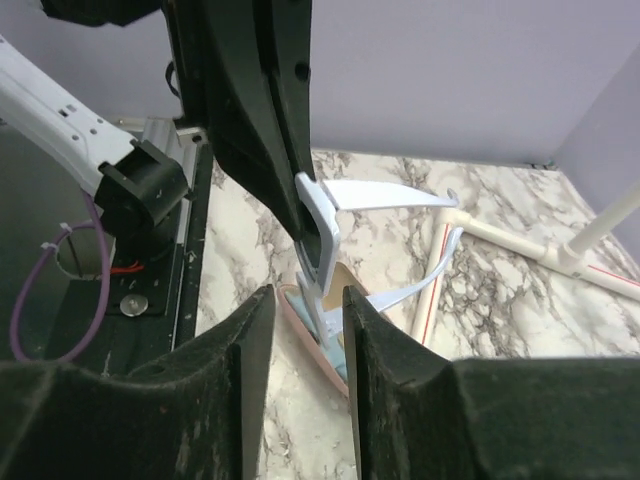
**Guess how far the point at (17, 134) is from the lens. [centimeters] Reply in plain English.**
The point at (17, 134) sits 60 cm from the camera.

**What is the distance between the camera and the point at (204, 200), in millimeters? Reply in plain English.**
The point at (204, 200) is at a depth of 585 mm.

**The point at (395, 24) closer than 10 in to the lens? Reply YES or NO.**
NO

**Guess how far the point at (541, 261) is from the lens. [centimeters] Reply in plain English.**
In camera coordinates, the point at (541, 261) has a depth of 61 cm.

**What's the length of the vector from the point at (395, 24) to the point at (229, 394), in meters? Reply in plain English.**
In the real scene, the point at (395, 24) and the point at (229, 394) are separated by 0.66 m, point to point.

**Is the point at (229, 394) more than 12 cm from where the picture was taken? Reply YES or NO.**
NO

